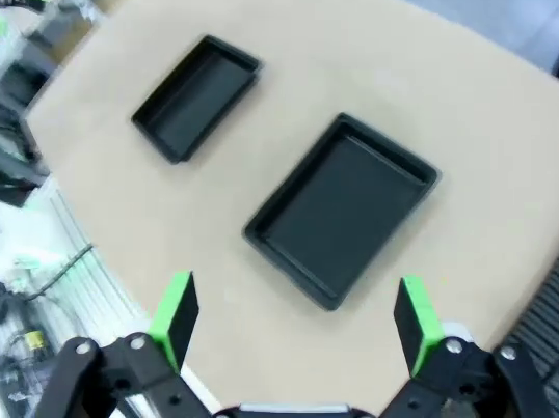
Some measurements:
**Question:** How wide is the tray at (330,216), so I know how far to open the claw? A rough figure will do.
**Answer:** ~13 centimeters

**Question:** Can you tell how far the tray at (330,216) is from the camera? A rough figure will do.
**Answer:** ~43 centimeters

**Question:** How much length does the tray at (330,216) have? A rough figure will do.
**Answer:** ~19 centimeters

